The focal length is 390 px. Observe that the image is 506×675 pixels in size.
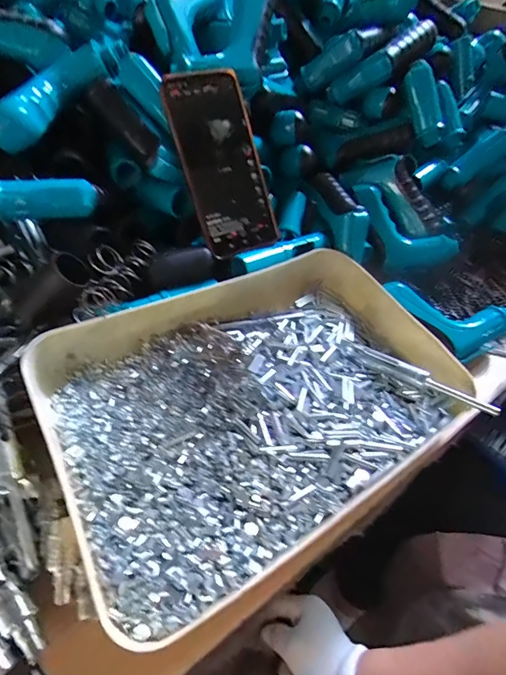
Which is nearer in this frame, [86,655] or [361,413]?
[86,655]

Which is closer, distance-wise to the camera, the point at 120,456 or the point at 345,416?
the point at 120,456

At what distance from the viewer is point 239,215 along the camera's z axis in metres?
0.38

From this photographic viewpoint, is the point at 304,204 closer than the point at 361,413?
No

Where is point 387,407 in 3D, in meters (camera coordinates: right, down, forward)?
(0.116, 0.060, 0.332)

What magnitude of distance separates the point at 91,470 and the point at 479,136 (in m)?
0.58

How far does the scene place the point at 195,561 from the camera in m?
0.24

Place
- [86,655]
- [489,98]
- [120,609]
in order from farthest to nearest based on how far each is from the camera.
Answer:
[489,98], [86,655], [120,609]

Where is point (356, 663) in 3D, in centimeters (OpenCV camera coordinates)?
(10.0, 31.4, 37.2)

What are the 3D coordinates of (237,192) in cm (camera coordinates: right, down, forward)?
(-1.5, -14.1, 37.7)

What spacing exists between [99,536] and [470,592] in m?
0.39

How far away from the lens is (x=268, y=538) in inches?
9.96

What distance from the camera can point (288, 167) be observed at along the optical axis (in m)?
0.46

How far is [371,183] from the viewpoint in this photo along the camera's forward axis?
0.46 metres

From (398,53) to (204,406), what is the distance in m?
0.45

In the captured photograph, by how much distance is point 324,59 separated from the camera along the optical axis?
0.45m

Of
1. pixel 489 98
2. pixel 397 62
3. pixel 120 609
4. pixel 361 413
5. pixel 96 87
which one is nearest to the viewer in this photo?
pixel 120 609

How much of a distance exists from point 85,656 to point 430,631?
360 millimetres

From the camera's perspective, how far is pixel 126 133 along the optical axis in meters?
0.35

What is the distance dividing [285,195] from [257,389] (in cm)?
26.4

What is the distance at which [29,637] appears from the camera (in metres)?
0.23

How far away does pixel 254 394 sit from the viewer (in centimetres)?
31.3

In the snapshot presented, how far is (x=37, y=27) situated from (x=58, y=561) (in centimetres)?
45.2
